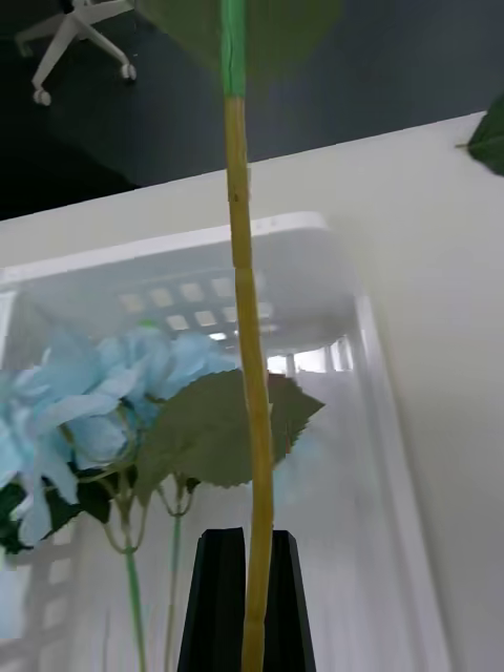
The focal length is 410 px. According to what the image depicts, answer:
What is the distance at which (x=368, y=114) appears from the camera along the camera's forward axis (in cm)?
153.4

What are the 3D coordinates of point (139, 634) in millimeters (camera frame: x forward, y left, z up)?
(292, 79, -214)

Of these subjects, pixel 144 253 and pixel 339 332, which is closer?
pixel 144 253

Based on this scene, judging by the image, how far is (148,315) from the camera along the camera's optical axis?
0.343 metres

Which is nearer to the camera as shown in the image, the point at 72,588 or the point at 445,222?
the point at 72,588

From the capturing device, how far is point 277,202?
1.438ft

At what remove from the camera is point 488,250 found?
1.224 feet

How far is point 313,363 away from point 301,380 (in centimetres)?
1.8

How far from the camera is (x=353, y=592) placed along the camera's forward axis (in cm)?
28.1

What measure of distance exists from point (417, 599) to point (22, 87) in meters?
2.385

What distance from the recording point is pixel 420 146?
43.3 centimetres

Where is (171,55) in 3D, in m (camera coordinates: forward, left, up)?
(1.773, 0.340, 1.225)

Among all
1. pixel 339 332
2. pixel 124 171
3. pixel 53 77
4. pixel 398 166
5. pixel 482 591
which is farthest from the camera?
pixel 53 77

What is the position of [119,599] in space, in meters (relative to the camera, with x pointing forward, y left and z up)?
(0.303, 0.097, -0.196)

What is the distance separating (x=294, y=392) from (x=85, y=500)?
0.547ft

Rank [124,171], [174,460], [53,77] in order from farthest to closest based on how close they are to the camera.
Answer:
[53,77]
[124,171]
[174,460]

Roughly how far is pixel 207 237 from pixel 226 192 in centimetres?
19.6

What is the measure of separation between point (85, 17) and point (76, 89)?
0.296 meters

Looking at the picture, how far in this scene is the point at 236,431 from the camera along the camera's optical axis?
22.8 centimetres

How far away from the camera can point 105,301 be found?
32.5 cm

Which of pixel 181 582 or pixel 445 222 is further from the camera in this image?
pixel 445 222

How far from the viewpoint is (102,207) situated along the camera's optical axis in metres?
0.482

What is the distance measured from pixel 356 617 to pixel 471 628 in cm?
7.5
